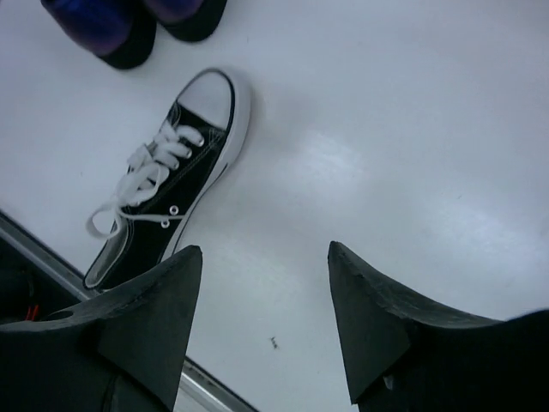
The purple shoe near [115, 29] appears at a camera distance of 35 centimetres.
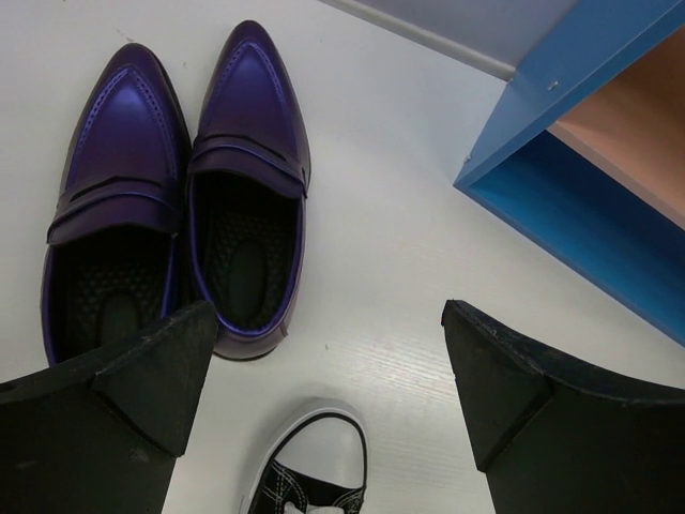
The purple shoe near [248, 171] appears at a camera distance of 29 centimetres.
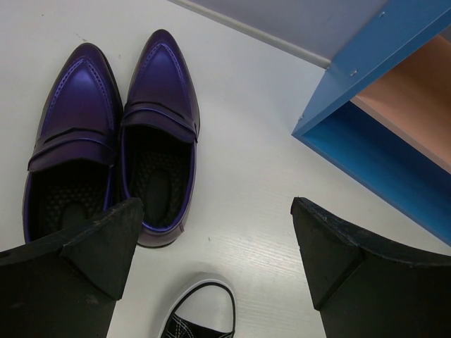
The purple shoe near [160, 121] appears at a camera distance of 31 centimetres.
